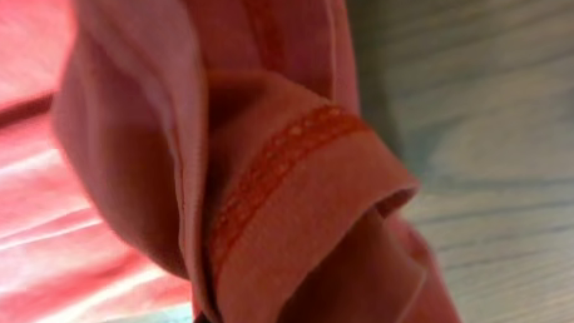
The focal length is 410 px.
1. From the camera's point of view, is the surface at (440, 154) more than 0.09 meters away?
Yes
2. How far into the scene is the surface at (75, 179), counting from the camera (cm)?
Roughly 16.2 centimeters
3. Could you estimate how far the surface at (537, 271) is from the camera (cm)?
Roughly 23.5 centimeters
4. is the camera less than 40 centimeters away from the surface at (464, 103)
Yes
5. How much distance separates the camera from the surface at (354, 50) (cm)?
Roughly 15.5 centimeters
